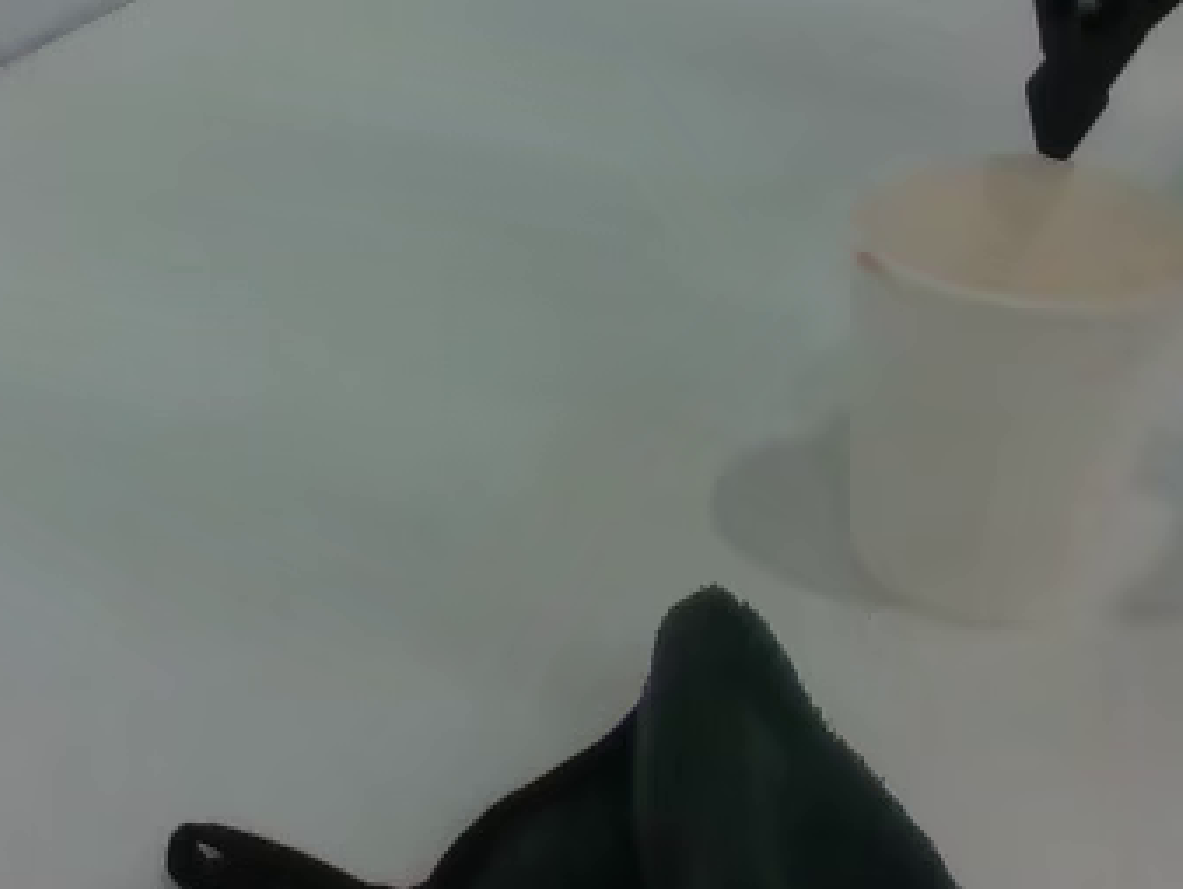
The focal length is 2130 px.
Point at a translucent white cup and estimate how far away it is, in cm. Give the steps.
Position in the image: (1016, 439)
Edge pixels: (1013, 616), (1039, 155)
Apparent size = sqrt((1039 - 1013)**2 + (616 - 155)**2) = 462 px
Actual size ~ 9.8 cm
Depth = focal length * actual size / apparent size = 2130 * 9.8 / 462 = 45.2 cm
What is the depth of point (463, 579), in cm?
46.4
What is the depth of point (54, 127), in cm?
67.1
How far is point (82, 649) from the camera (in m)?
0.44
